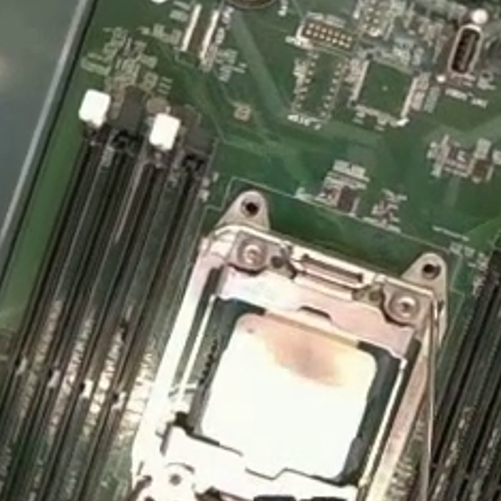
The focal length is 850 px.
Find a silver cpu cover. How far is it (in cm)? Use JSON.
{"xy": [299, 352], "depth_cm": 24.2}
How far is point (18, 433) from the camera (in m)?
0.251
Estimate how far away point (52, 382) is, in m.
0.250
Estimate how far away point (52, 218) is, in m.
0.251
